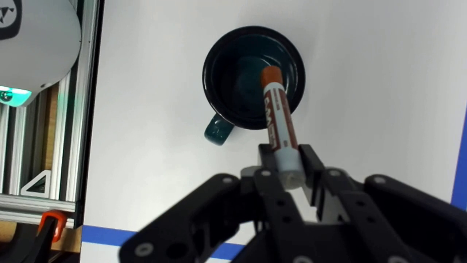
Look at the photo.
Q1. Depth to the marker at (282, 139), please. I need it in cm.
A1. 16.6 centimetres

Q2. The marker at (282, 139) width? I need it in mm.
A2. 17 millimetres

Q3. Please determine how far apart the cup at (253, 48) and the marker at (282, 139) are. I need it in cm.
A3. 17.1 centimetres

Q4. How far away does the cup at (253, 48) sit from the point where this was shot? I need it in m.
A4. 0.304 metres

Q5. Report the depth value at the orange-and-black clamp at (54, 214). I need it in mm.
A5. 354 millimetres

